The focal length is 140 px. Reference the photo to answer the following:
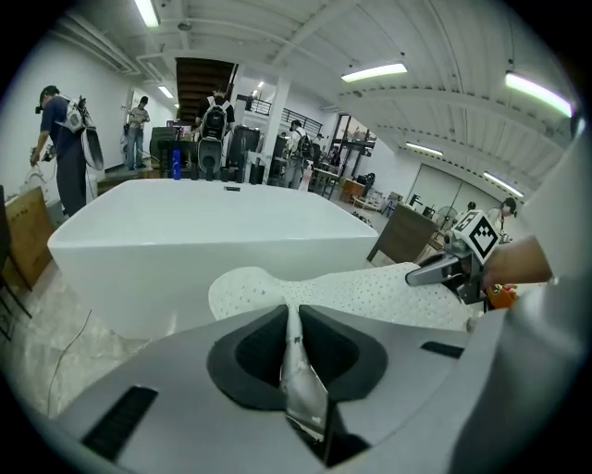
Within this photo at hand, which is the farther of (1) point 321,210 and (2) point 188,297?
(1) point 321,210

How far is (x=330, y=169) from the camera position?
4423mm

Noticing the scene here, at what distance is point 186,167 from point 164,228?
267.3 cm

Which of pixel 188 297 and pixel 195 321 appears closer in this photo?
pixel 188 297

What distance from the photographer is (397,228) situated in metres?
1.256

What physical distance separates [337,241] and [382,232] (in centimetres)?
119.6

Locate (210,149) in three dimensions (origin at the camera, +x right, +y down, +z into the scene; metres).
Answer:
(-1.130, -1.238, 1.606)

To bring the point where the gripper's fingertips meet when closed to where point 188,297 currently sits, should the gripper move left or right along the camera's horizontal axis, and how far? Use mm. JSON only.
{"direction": "left", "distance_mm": 352}

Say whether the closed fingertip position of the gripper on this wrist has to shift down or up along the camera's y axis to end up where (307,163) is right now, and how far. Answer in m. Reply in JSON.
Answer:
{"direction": "up", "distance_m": 0.649}

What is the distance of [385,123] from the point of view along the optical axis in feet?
9.776

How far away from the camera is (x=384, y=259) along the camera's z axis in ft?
5.552

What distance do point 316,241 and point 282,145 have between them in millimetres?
3308

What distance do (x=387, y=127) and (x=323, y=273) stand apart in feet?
16.971

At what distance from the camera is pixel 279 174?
3038mm

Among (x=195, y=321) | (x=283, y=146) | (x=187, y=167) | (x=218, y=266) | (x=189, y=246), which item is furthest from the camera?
(x=283, y=146)

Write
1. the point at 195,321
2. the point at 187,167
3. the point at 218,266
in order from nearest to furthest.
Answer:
the point at 218,266
the point at 195,321
the point at 187,167

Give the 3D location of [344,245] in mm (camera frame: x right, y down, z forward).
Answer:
(235, 36, 592)

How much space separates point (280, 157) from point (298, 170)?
2.160 ft

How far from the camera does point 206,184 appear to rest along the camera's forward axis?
0.747m

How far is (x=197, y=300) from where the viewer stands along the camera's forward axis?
0.408 meters

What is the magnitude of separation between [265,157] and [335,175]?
6.661 feet

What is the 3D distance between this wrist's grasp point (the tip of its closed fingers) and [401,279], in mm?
252

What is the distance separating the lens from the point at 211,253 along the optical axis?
33.9 centimetres

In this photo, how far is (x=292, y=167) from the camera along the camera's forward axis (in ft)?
8.663

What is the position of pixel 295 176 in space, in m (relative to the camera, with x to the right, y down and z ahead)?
(0.091, -1.282, 2.769)

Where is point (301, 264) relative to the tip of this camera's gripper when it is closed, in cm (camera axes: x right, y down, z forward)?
(3.0, 4.8, 41.5)

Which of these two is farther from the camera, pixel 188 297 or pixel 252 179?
pixel 252 179
